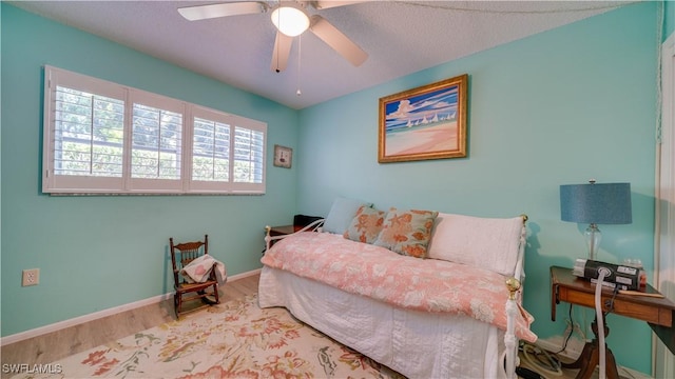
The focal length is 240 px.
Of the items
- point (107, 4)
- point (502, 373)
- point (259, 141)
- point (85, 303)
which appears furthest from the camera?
point (259, 141)

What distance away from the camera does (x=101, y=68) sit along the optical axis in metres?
2.11

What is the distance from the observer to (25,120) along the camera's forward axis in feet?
5.90

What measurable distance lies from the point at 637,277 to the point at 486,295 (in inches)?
32.1

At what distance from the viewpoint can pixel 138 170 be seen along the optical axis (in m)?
2.30

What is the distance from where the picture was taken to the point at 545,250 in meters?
1.87

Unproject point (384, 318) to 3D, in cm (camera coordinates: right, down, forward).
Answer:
(32, 88, 163)

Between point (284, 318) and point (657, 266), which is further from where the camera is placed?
point (284, 318)

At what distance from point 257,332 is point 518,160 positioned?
260cm

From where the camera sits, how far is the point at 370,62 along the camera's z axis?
240cm

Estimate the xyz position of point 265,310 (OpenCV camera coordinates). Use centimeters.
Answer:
(-71, 119, 235)

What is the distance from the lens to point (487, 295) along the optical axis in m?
1.30

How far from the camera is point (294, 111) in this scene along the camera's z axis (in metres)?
3.82

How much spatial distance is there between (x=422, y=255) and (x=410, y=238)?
0.53ft

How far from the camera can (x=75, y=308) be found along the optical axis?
2.02 m

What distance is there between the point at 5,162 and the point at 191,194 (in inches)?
49.2

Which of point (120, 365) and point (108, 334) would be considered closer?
point (120, 365)

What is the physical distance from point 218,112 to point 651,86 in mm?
3719

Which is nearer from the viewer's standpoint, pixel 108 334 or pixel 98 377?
pixel 98 377

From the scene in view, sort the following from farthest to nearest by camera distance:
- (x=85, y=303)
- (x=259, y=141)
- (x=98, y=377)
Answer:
1. (x=259, y=141)
2. (x=85, y=303)
3. (x=98, y=377)

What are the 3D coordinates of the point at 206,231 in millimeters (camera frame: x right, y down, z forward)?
(-1554, 493, 2826)

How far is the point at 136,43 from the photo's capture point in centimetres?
218

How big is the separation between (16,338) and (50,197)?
1.05m
